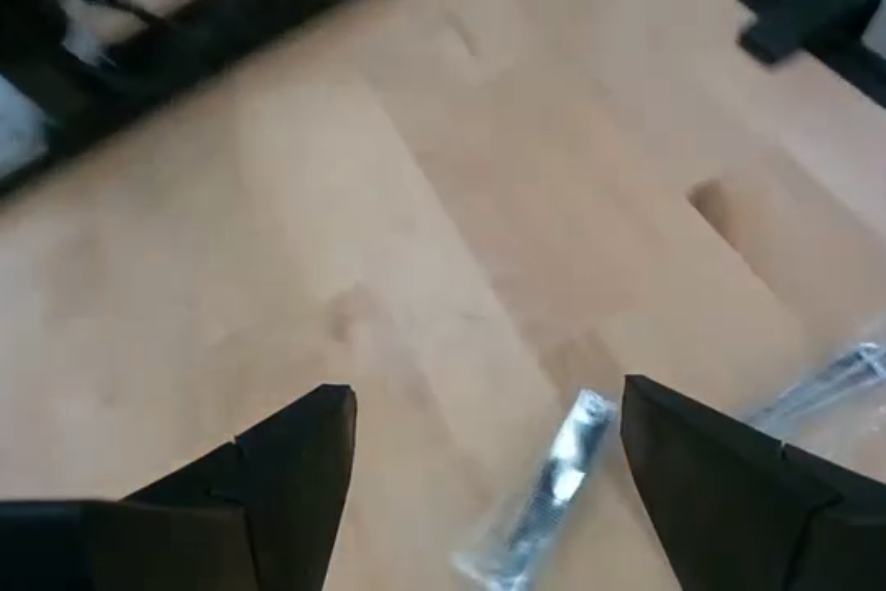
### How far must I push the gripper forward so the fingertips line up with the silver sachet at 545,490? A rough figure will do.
7 centimeters

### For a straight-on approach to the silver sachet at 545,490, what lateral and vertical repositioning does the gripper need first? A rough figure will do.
3 centimeters to the right, 8 centimeters down

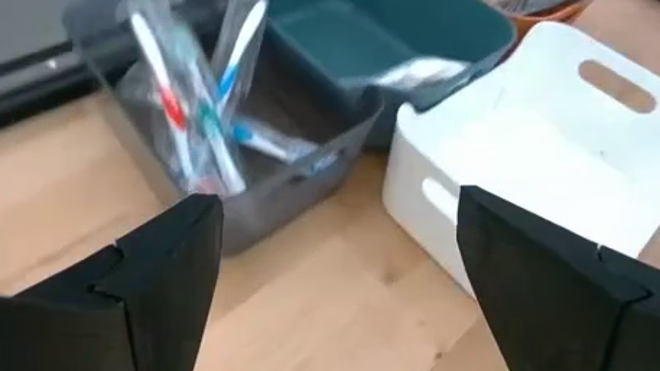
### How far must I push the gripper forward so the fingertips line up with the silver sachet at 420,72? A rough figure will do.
23 centimeters

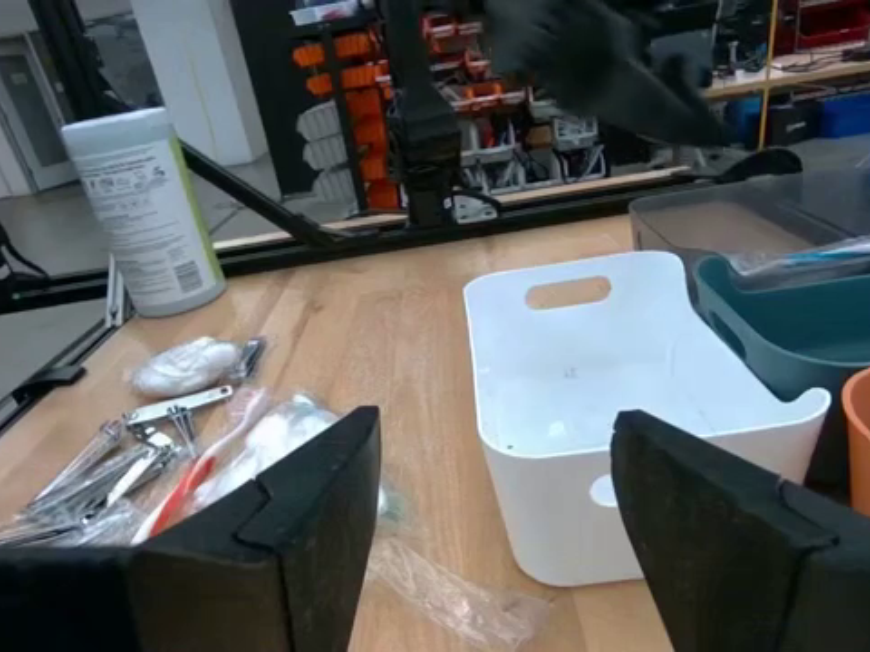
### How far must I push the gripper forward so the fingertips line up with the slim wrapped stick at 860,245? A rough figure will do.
28 centimeters

